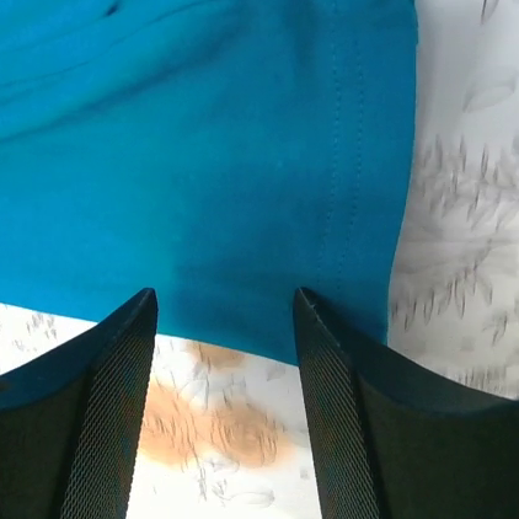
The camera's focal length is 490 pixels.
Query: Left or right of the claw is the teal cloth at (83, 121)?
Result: left
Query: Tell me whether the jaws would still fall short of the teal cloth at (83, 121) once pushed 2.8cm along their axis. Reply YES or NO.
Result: YES
